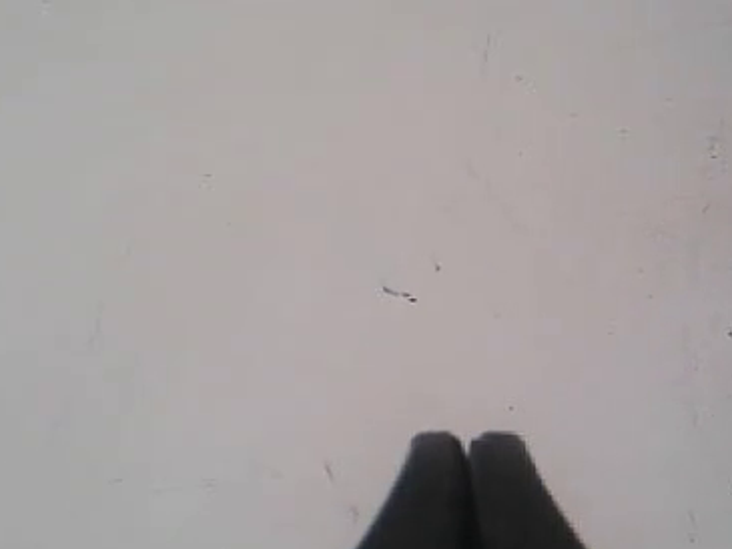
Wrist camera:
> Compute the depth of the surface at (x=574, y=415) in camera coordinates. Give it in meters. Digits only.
0.272
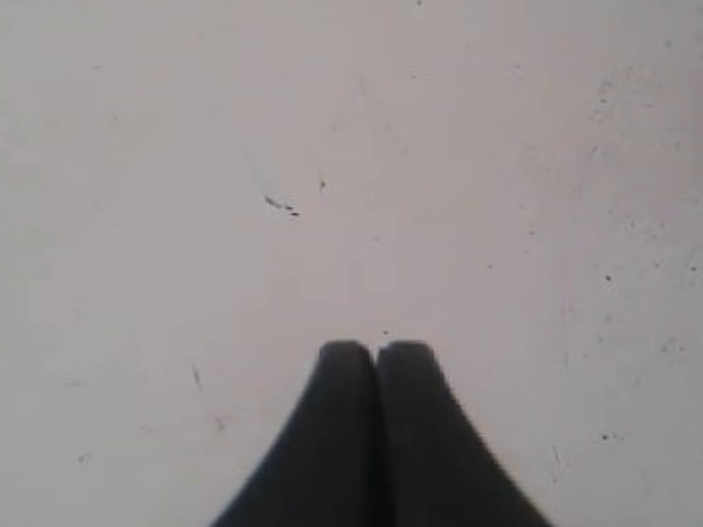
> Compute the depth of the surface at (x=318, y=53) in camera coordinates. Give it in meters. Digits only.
0.374
